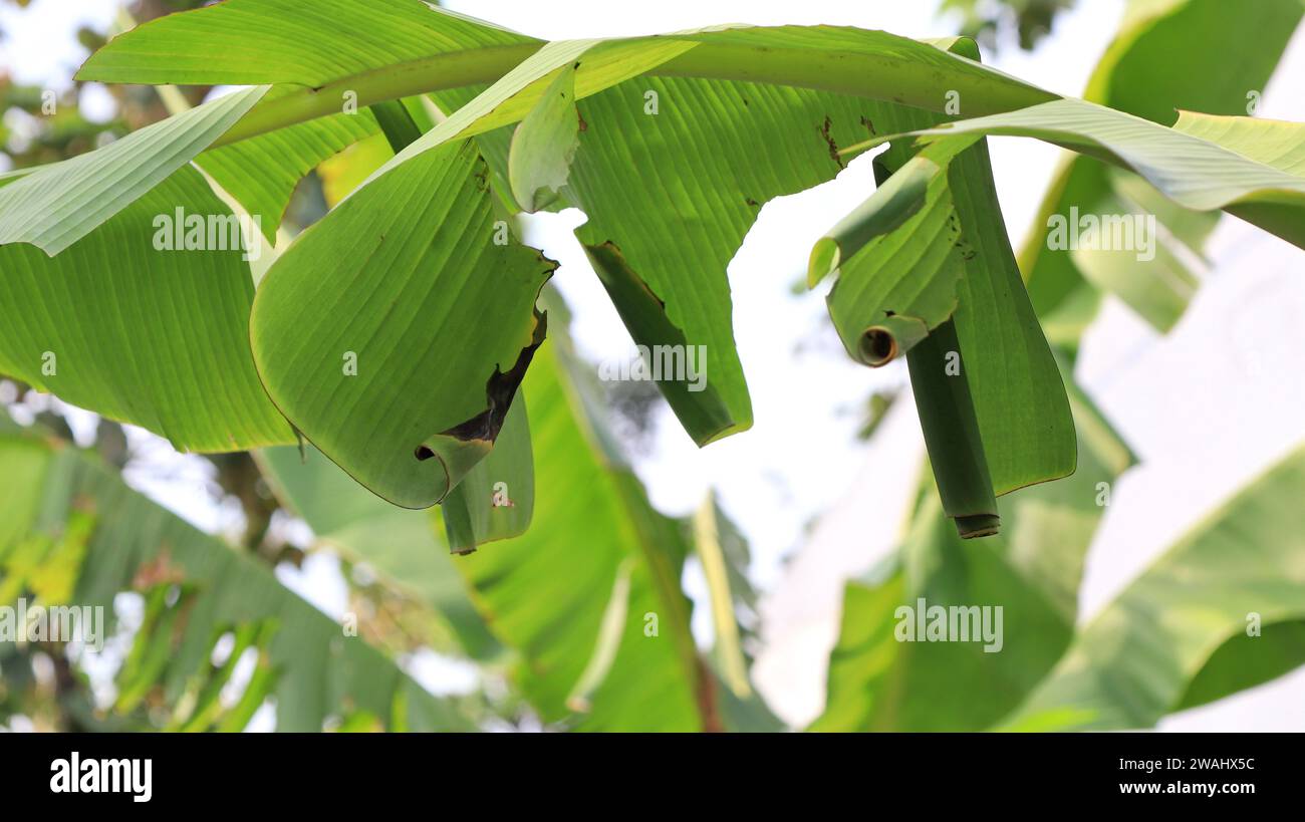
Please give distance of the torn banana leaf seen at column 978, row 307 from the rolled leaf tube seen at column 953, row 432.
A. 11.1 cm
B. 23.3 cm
A. 11.1 cm
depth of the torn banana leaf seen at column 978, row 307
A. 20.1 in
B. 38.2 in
B. 38.2 in
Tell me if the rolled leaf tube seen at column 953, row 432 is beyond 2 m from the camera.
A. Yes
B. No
B. No
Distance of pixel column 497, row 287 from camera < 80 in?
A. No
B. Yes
B. Yes
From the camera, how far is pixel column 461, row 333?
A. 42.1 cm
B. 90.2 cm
B. 90.2 cm
